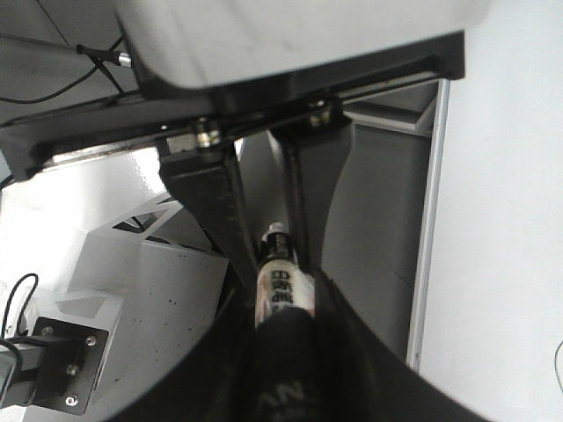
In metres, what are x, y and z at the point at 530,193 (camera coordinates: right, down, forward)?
(0.252, -0.007, 0.437)

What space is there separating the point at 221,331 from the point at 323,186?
0.08m

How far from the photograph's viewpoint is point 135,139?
0.434 ft

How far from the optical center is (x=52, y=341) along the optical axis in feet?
1.17

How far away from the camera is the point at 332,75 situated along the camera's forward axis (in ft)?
0.40

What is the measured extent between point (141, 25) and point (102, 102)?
5.4 centimetres

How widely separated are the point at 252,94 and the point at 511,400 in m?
0.40

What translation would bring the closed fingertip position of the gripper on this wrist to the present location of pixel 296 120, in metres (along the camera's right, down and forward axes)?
(0.003, -0.058, 0.021)

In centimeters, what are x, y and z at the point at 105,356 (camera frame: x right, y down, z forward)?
(-15.7, 14.1, 39.7)

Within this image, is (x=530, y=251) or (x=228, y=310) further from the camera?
(x=530, y=251)

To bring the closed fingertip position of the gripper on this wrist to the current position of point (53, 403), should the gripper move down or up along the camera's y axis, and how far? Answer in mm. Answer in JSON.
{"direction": "down", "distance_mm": 139}

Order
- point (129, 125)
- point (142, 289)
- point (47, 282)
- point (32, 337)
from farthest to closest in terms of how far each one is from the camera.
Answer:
point (142, 289), point (47, 282), point (32, 337), point (129, 125)

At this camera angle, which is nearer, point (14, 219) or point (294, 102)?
point (294, 102)

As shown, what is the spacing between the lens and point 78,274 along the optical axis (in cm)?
51.3

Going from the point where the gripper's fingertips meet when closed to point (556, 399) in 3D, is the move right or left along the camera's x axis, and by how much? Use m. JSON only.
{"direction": "right", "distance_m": 0.227}

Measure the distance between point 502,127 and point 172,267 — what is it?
535mm

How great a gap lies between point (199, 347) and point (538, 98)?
49.8 cm

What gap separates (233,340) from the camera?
0.09 meters

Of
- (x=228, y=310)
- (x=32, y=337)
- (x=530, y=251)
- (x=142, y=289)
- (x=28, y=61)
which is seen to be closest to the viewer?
(x=228, y=310)

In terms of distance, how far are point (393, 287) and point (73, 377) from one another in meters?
0.97

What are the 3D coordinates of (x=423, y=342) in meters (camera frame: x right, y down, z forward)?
(0.161, 0.158, 0.485)

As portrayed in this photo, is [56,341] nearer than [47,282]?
Yes

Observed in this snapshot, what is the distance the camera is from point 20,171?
0.405 ft

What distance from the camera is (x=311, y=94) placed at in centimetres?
13.3

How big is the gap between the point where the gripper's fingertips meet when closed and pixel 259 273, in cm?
3.5

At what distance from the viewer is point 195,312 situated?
2.841ft

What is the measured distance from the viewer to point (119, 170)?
20.62 inches
